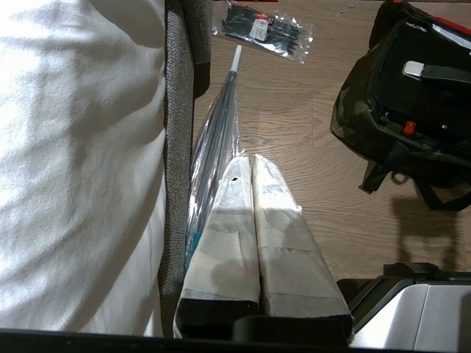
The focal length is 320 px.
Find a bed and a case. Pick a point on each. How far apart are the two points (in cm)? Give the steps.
Bed: at (28, 162), depth ≈ 14.9 cm
Case: at (445, 103), depth ≈ 55.4 cm
Offset in the image plane ≈ 51.0 cm
Depth offset = 55.4 − 14.9 = 40.5 cm
Straight-line distance = √(offset in the image plane² + depth offset²) = √(51.0² + 40.5²) = 65.1 cm
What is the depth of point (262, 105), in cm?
73.4
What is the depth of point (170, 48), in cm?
41.2
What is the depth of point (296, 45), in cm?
74.9
